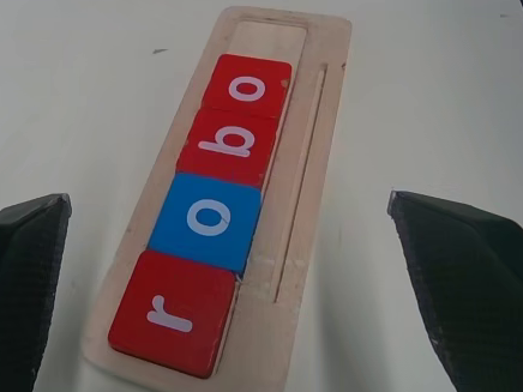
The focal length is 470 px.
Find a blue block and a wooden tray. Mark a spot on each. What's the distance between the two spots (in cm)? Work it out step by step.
Blue block: pixel (208, 218), depth ≈ 13.6 cm
Wooden tray: pixel (245, 386), depth ≈ 11.3 cm
Difference across the image ≈ 3.9 cm
Depth difference = 13.6 - 11.3 = 2.3 cm
Straight-line distance = √(difference across the image² + depth difference²) = √(3.9² + 2.3²) = 4.5 cm
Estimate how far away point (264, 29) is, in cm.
19.5
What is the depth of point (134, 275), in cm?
12.8
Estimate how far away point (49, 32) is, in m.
0.218
